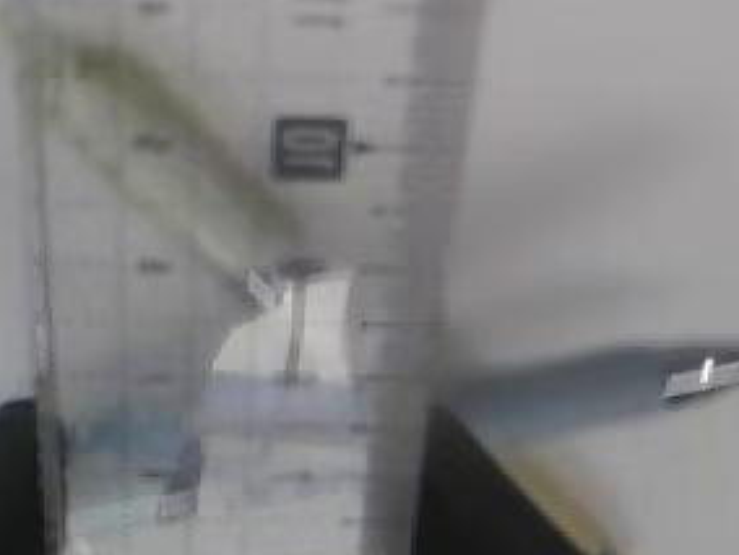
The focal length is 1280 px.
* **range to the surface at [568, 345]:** 9 inches
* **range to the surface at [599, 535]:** 9 inches
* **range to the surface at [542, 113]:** 8 inches
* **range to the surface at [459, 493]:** 4 inches
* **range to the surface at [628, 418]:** 9 inches
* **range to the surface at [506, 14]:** 8 inches
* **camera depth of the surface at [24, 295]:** 8 inches
